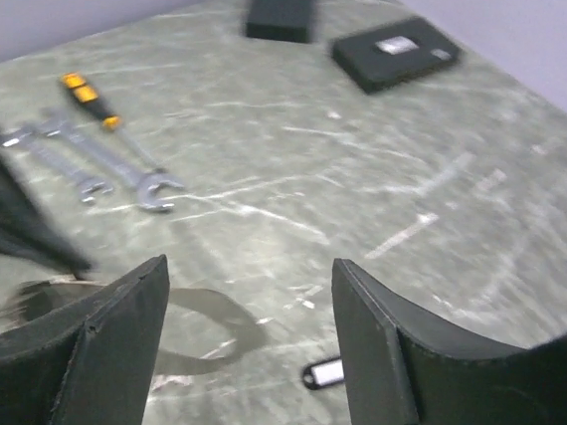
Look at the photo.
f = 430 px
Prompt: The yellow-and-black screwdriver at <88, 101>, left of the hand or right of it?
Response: Left, judging by the image.

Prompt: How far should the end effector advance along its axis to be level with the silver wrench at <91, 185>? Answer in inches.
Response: 9.4 inches or so.

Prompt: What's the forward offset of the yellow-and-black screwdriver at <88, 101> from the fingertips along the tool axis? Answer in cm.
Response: Still 35.1 centimetres.

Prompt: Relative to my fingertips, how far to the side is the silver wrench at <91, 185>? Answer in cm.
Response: Roughly 18.5 centimetres to the left for the silver wrench at <91, 185>.

